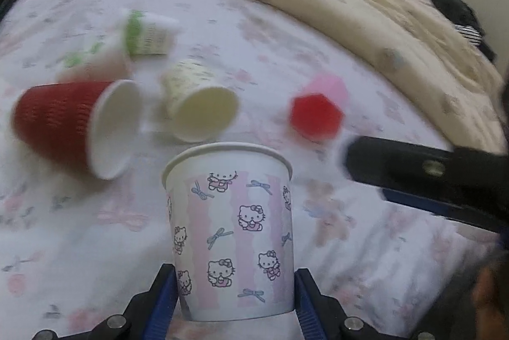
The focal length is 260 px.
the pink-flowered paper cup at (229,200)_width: 5 centimeters
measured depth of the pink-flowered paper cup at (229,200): 10 centimeters
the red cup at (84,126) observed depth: 16 centimeters
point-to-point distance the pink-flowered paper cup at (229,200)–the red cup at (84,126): 13 centimeters
